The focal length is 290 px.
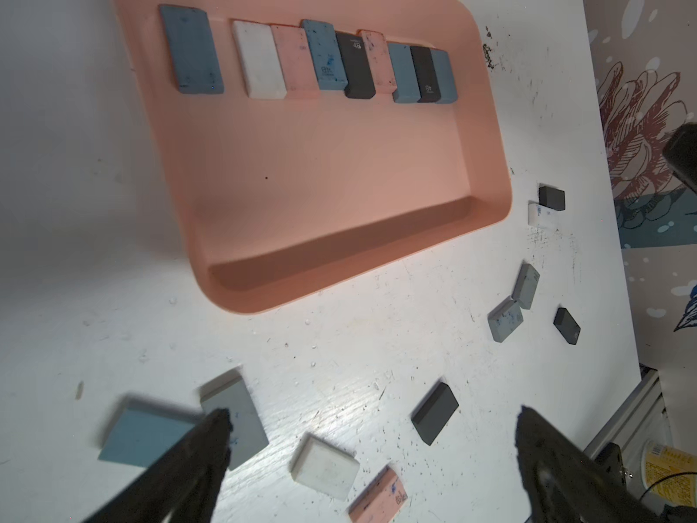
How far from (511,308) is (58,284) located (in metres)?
0.359

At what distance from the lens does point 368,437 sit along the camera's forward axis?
0.772 ft

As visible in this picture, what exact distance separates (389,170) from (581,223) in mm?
344

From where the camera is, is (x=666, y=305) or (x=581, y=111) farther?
(x=666, y=305)

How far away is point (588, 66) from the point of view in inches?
17.23

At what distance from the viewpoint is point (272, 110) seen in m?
0.210

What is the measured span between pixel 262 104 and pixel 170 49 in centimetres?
5.5

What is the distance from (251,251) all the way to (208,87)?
0.321ft

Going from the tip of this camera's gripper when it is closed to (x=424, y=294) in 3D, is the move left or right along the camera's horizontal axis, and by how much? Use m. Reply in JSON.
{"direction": "right", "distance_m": 0.064}

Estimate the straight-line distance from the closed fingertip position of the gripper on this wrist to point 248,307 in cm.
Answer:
10.1

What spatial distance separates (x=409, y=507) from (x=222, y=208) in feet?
0.883

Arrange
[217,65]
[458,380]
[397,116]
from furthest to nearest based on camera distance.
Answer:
[458,380], [397,116], [217,65]

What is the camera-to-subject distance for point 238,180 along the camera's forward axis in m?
0.200

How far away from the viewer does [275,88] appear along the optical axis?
203 mm

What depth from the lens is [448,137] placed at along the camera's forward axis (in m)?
0.288

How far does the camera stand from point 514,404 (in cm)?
31.8

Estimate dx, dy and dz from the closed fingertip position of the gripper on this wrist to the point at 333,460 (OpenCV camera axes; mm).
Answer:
(-18, 82, 116)

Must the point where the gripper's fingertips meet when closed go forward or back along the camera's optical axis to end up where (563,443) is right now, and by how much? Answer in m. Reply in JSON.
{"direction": "back", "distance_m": 0.023}

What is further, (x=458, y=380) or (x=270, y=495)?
(x=458, y=380)

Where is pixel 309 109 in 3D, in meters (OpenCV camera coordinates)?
(-0.028, -0.108, 0.223)

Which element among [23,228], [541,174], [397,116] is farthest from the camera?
[541,174]

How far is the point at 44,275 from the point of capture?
160 millimetres

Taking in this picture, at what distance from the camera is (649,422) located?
473 mm

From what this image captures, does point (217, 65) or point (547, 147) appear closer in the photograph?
point (217, 65)

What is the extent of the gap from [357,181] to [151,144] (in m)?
0.136

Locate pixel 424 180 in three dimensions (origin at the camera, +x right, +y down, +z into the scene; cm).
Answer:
(7.3, -7.2, 27.1)

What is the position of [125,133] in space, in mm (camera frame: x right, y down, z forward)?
(-125, -68, 176)
